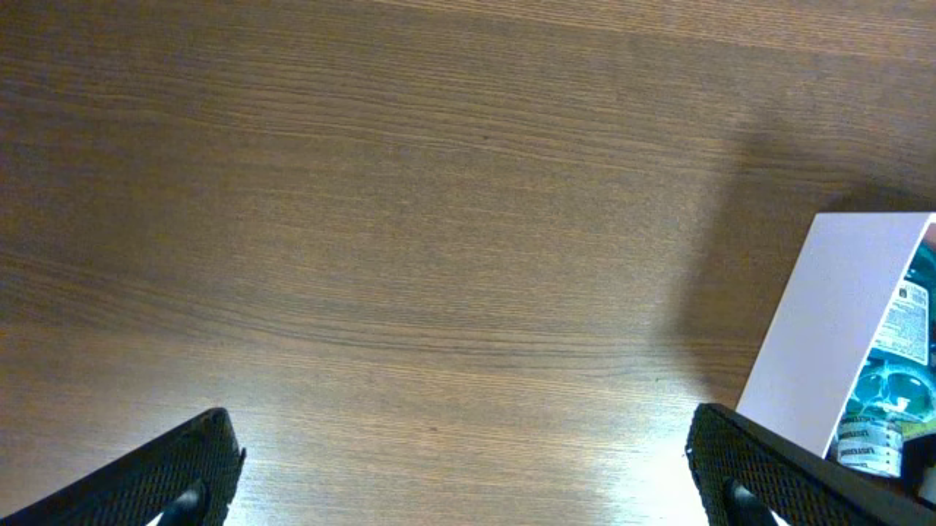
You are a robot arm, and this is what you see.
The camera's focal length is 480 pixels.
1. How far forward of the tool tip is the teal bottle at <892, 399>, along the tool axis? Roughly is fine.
7 in
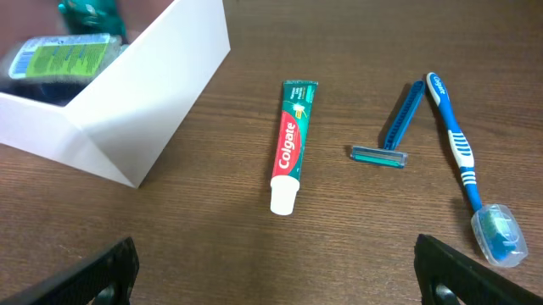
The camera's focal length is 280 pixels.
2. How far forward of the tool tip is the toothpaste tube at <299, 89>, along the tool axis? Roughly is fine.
7 in
